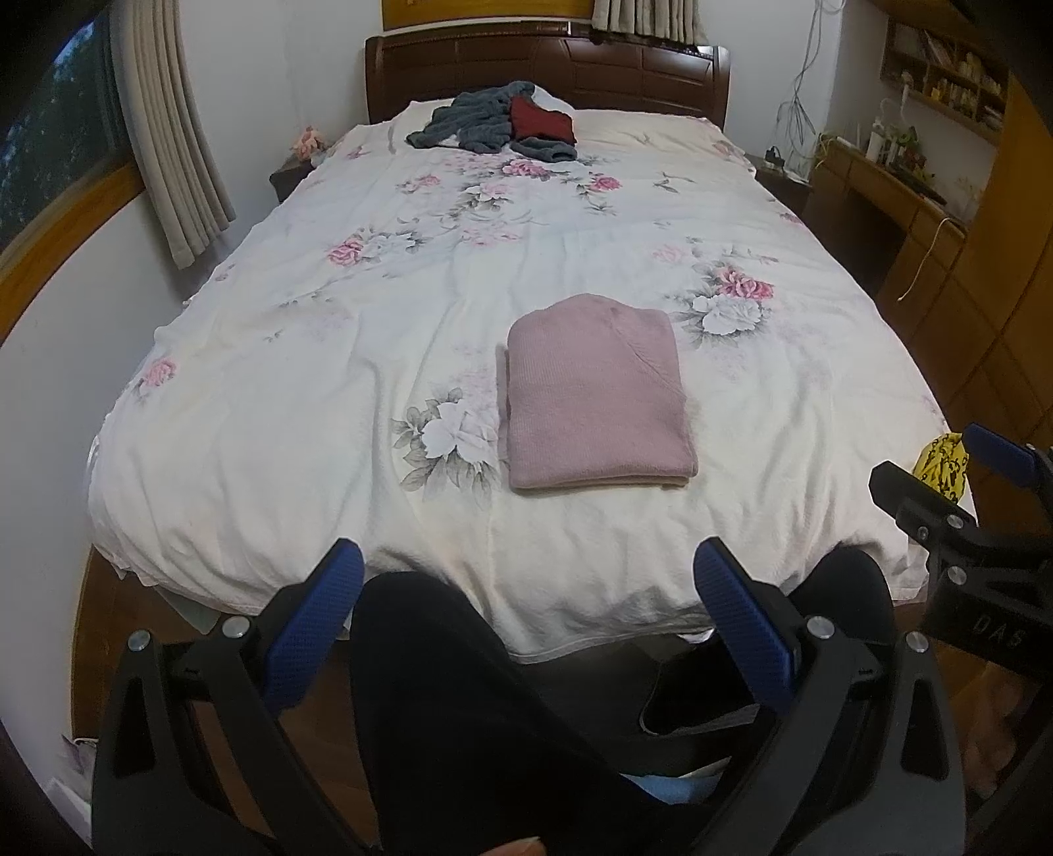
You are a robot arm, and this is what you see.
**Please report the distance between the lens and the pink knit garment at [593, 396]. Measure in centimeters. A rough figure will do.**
48 centimetres.

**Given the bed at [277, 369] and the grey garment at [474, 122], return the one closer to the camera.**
The bed.

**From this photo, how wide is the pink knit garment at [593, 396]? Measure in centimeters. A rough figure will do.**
23 centimetres.

